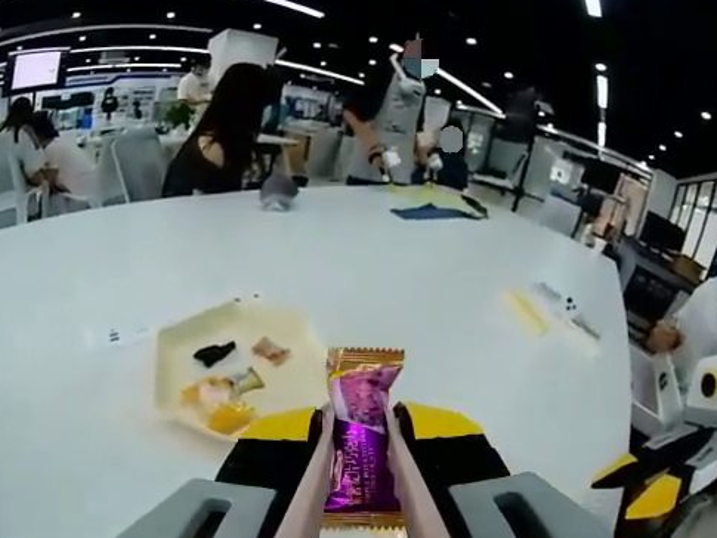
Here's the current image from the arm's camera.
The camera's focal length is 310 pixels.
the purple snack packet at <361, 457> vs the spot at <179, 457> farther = spot at <179, 457>
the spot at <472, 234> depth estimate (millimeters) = 1025
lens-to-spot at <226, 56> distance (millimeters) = 4019
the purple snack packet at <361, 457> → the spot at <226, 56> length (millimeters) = 5760
